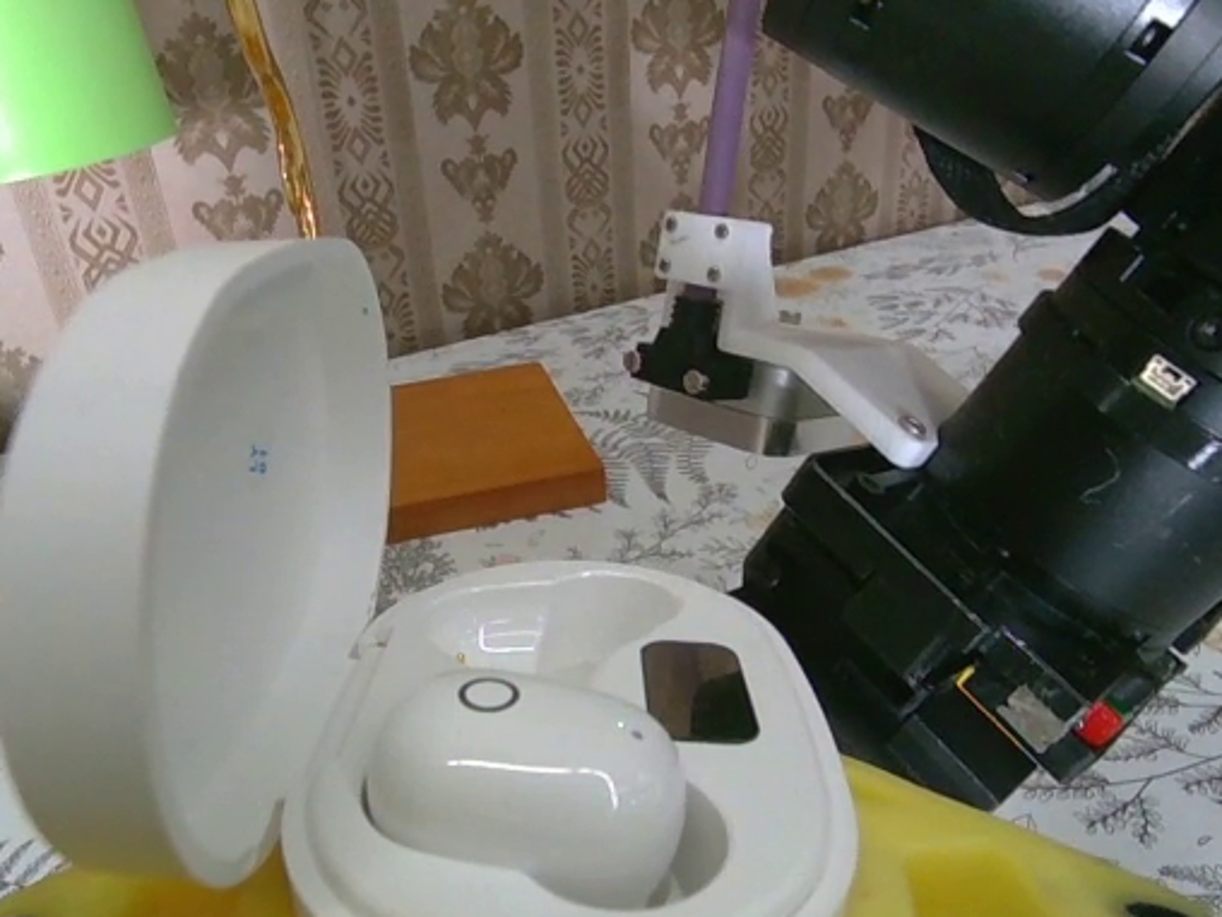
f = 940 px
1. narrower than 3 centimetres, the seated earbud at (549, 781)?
Yes.
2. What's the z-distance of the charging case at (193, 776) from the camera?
~5.6 centimetres.
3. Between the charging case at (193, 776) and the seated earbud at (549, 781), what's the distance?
~2.1 centimetres.
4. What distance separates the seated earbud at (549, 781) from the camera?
~5.8 centimetres.
